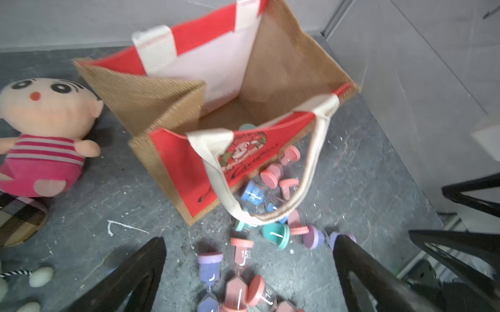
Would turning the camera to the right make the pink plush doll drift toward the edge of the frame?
yes
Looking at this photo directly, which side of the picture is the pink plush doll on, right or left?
left
